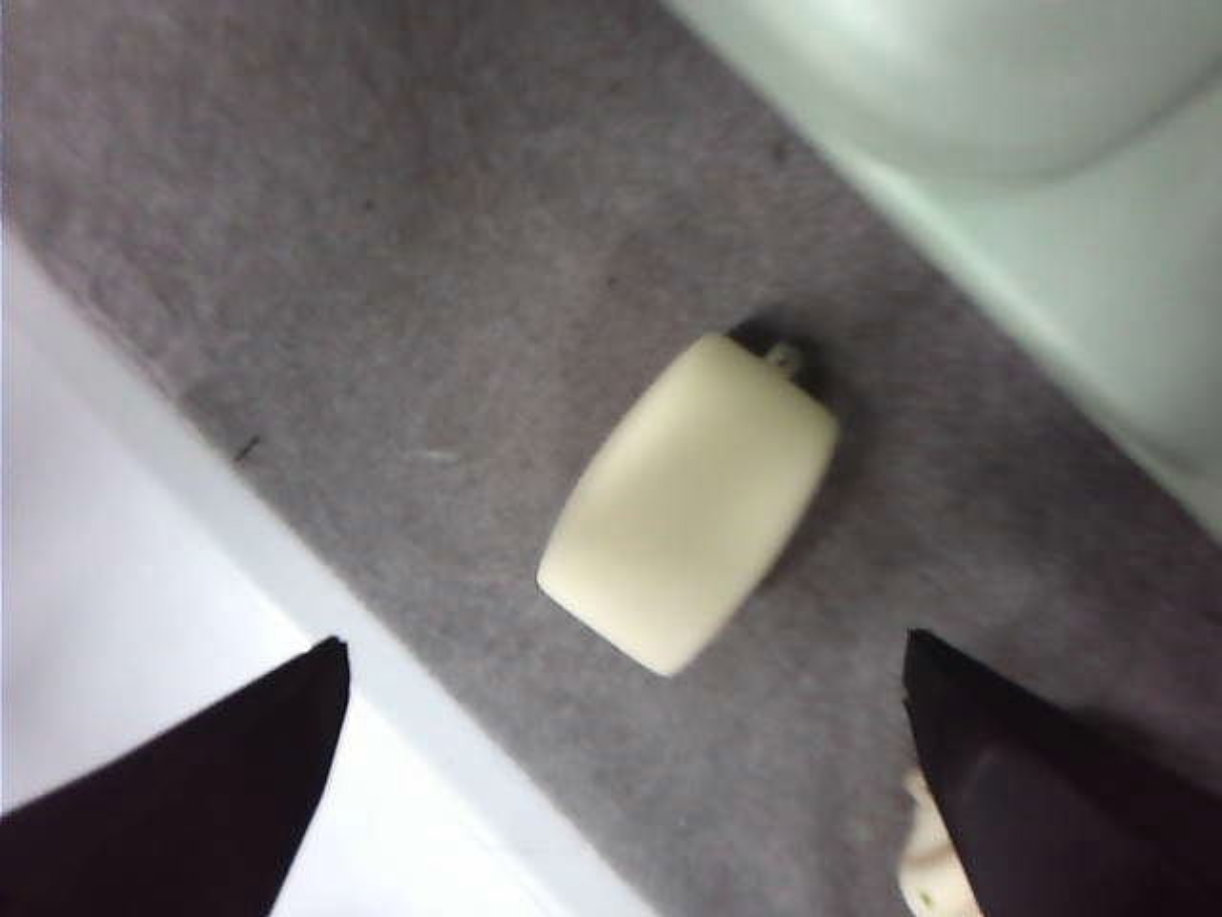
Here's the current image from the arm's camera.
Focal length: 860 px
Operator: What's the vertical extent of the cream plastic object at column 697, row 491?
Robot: I'd say 41 mm.
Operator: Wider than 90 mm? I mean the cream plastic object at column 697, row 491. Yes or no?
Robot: No
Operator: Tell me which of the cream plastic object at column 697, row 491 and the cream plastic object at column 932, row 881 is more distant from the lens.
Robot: The cream plastic object at column 932, row 881 is farther.
